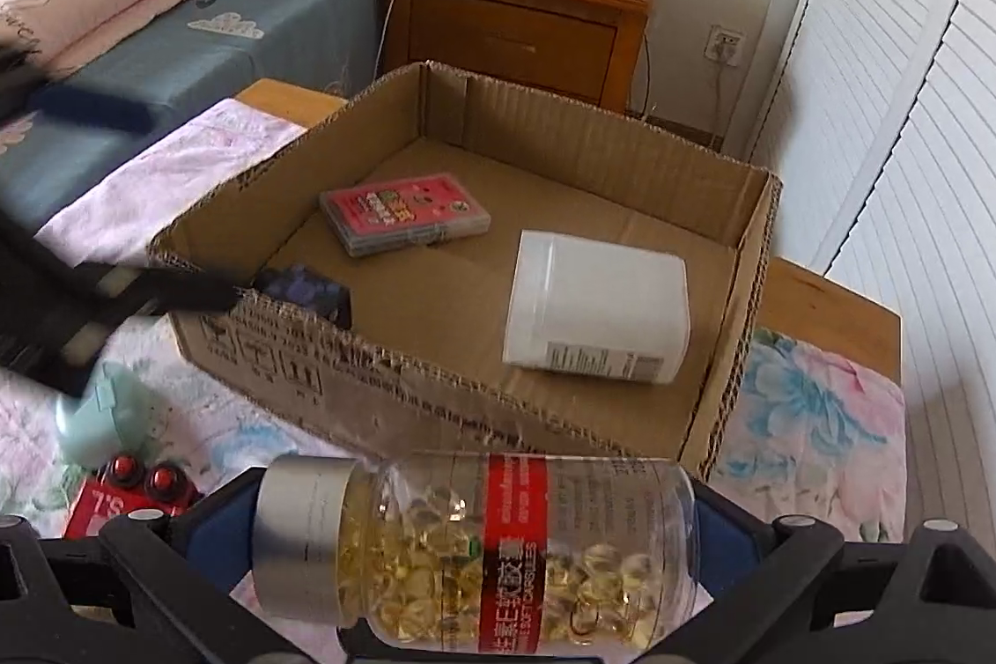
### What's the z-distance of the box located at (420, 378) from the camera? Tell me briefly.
Along the camera's viewing axis, the box located at (420, 378) is 23.5 centimetres out.

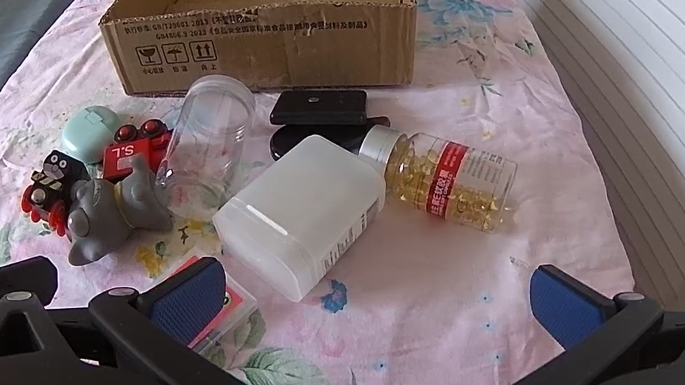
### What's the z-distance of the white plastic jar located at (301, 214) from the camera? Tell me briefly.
Along the camera's viewing axis, the white plastic jar located at (301, 214) is 25.1 centimetres out.

